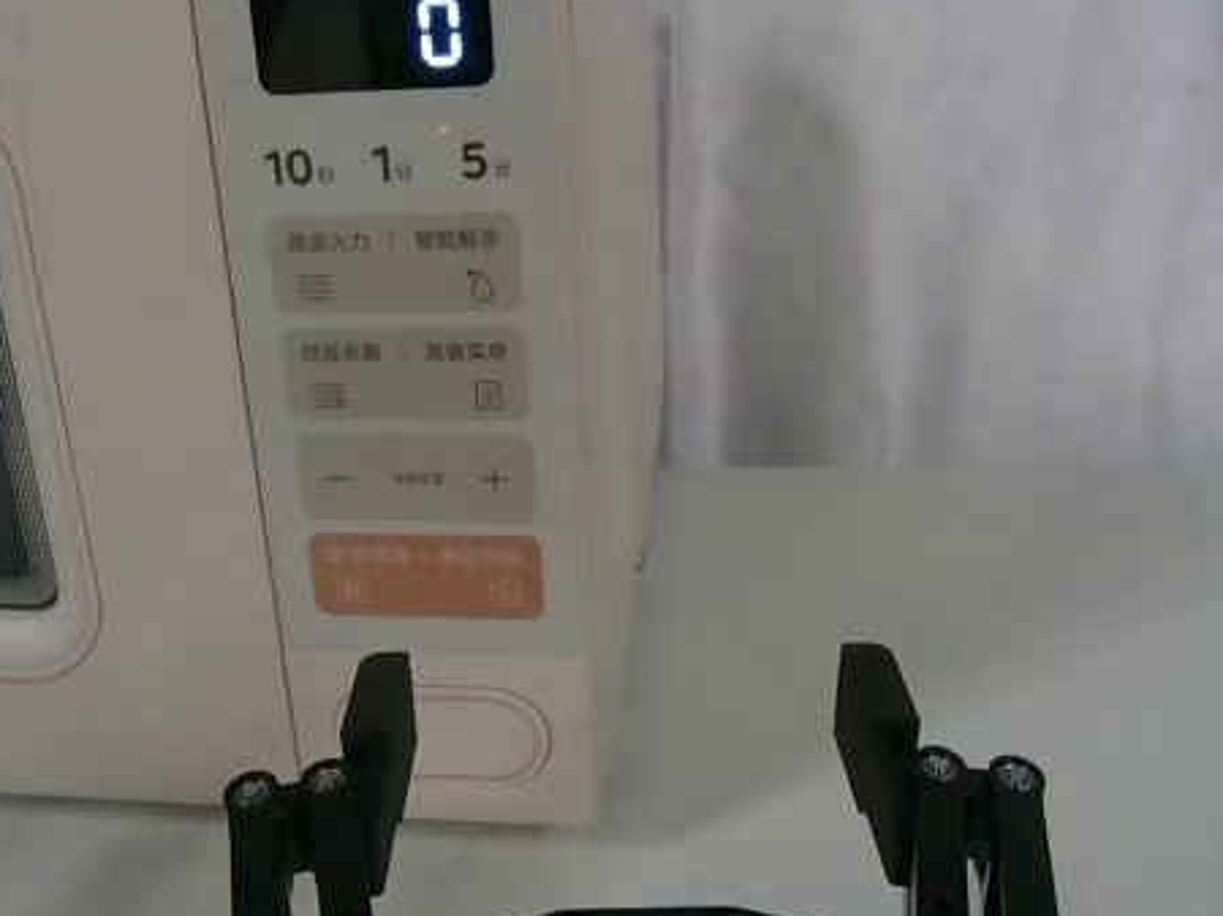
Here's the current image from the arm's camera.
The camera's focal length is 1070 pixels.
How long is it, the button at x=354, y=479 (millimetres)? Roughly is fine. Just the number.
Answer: 57
